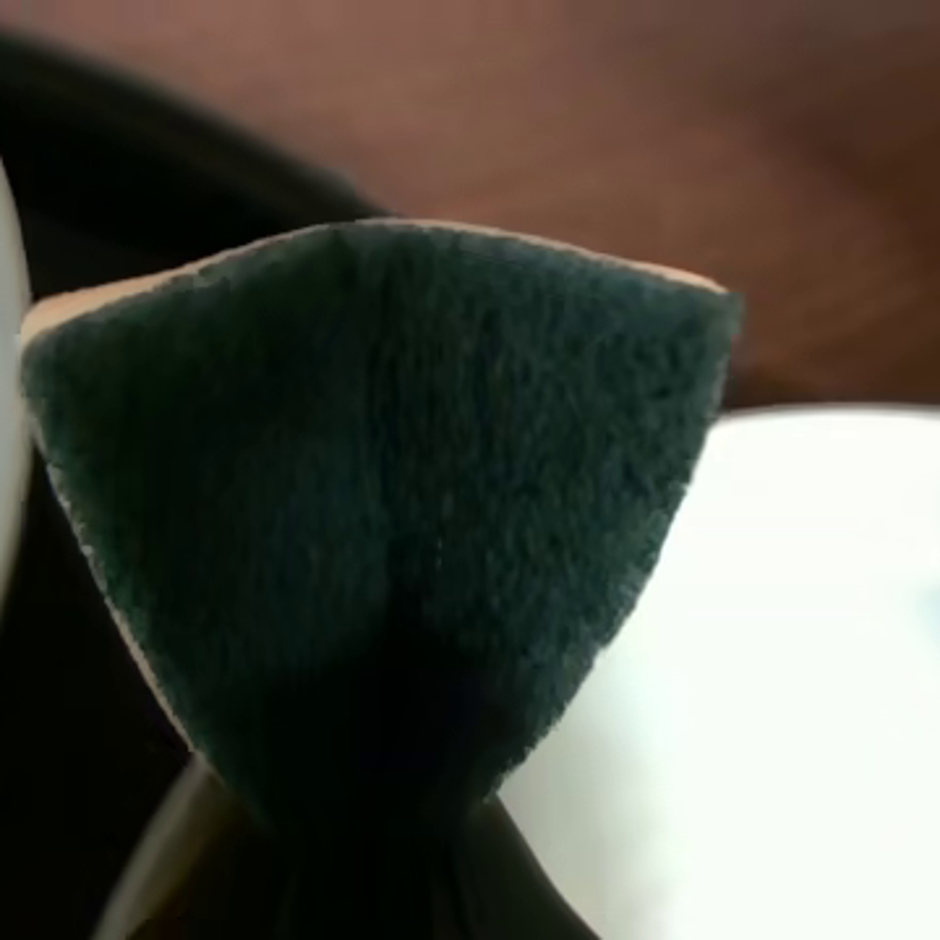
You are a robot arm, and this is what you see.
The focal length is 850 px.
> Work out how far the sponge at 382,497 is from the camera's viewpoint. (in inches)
2.7 inches
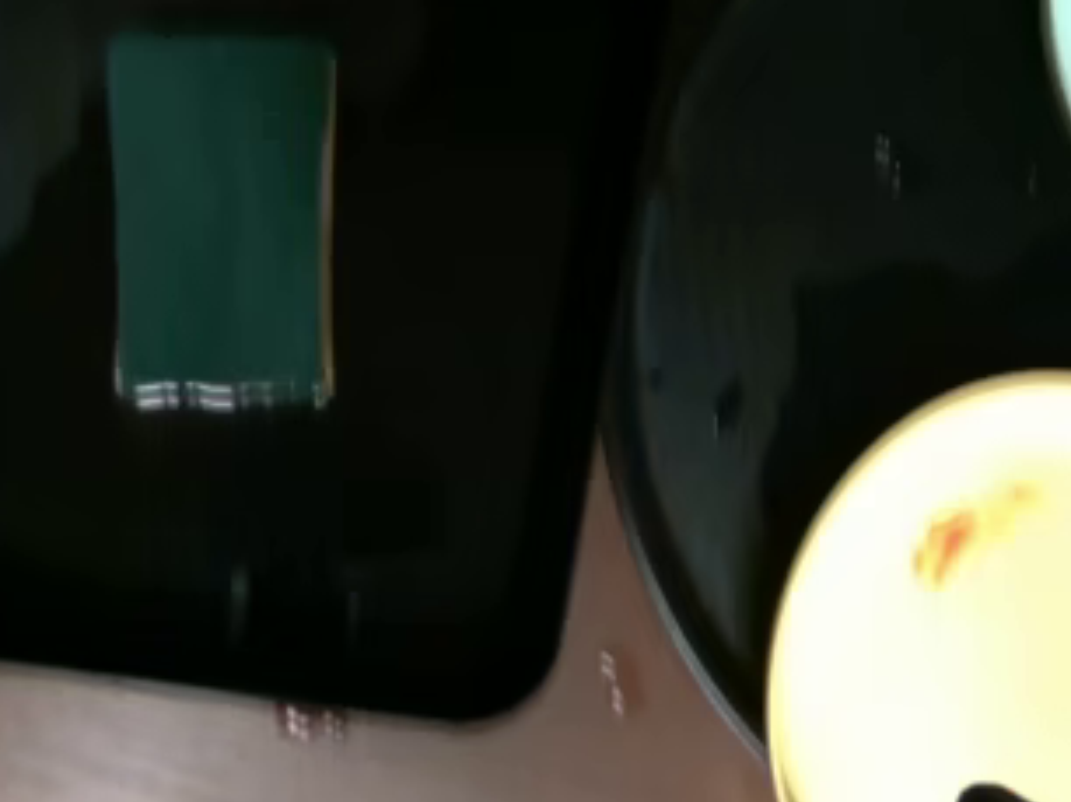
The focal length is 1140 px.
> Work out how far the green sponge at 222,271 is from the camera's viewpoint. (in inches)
11.3 inches
